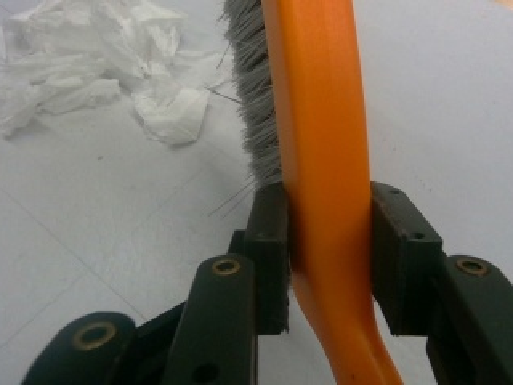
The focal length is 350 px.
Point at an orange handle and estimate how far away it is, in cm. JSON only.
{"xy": [310, 24], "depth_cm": 8.3}
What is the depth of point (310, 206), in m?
0.089
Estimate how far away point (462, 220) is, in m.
0.195
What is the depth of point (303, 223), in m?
0.091
